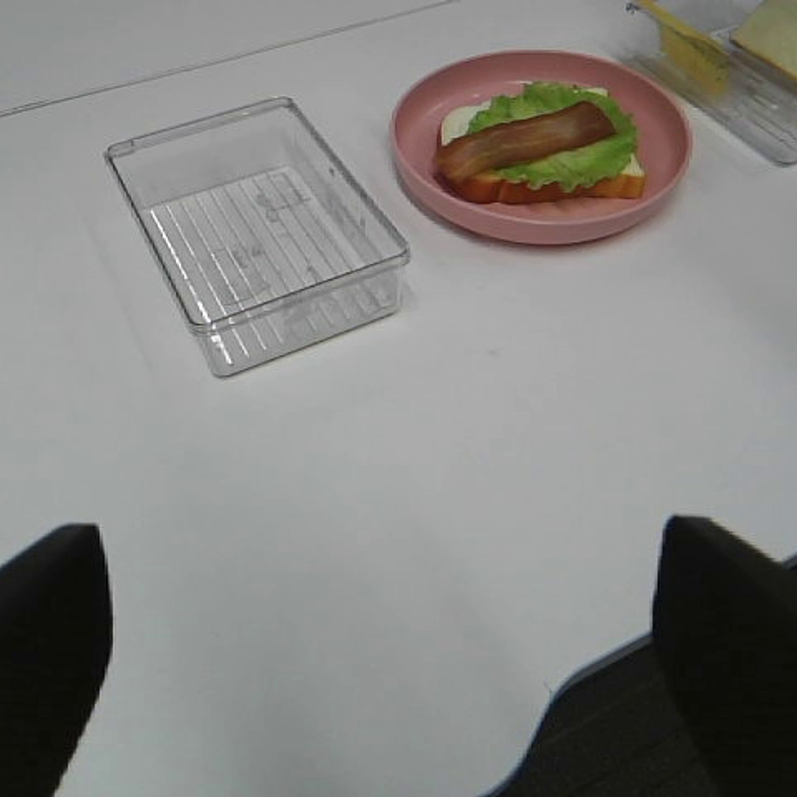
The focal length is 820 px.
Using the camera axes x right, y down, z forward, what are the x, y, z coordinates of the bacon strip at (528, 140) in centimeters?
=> [10.0, -14.9, 55.3]
